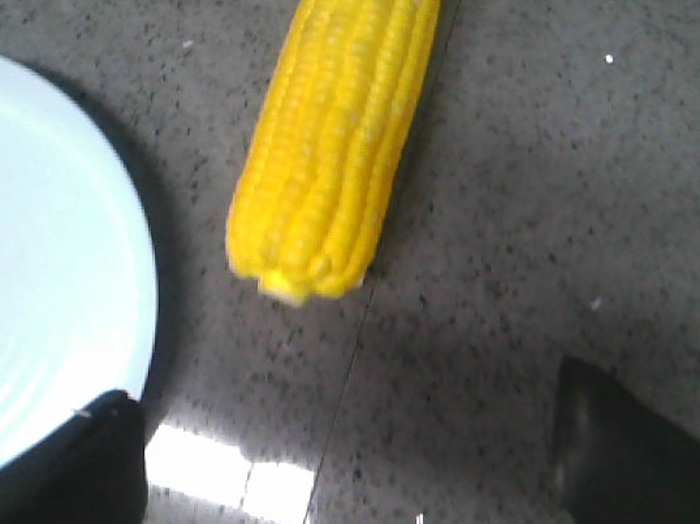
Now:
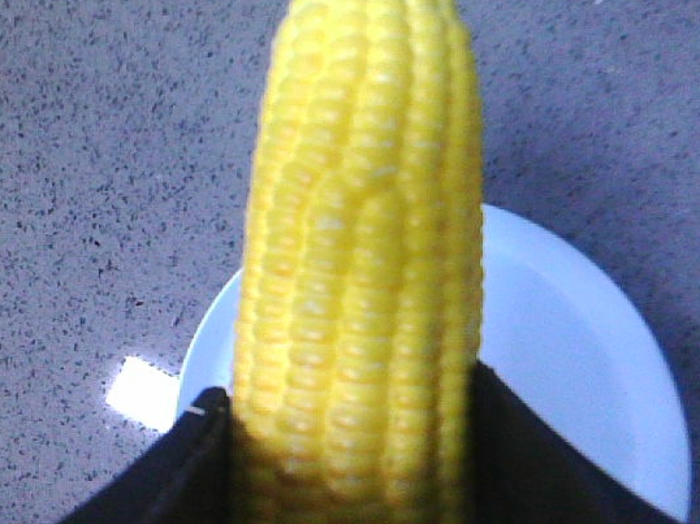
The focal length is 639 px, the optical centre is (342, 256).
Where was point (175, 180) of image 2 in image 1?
out of view
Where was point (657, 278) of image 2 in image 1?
[159, 120]
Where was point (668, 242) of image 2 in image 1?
[168, 82]
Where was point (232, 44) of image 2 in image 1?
out of view
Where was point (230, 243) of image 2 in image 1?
out of view
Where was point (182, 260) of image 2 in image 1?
out of view
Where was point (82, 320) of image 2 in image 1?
out of view
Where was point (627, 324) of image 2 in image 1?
[99, 161]
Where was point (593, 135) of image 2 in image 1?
out of view
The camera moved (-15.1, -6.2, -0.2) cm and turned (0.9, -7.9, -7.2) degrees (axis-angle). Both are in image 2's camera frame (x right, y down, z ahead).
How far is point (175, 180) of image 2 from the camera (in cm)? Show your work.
Match in image 1: out of view, so can't triangulate
Estimated depth ~ 28.3 cm
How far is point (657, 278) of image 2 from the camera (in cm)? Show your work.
Match in image 1: (159, 120)
Lens distortion: small
Without the rotation = (159, 120) rotated by (-0.9, 7.9, 7.2) degrees = (269, 118)
Disparity in x = 269 - 657 = -388 px
Pixels from centre = 269 - 342 = -73 px
Depth = (focal length * move right - pixels from centre * move ahead) / disparity = (639 * (-15.1) - (-73) * (-0.2)) / (-388) = (-9648.9 - 14.6) / (-388) = -9663.5 / (-388) = 24.9 cm
